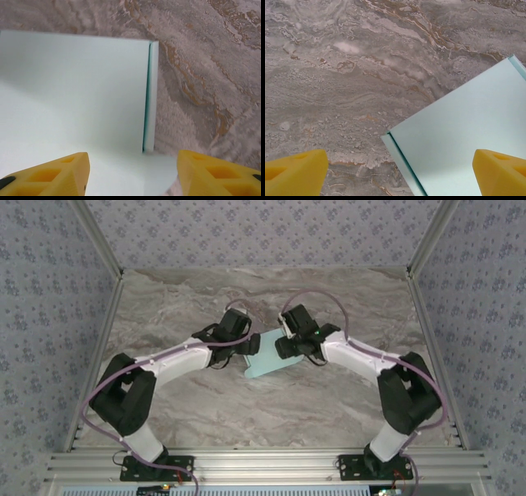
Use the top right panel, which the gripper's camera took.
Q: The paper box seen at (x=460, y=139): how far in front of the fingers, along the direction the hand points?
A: ~40 mm
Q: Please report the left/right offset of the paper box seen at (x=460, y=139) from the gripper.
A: 53 mm to the right
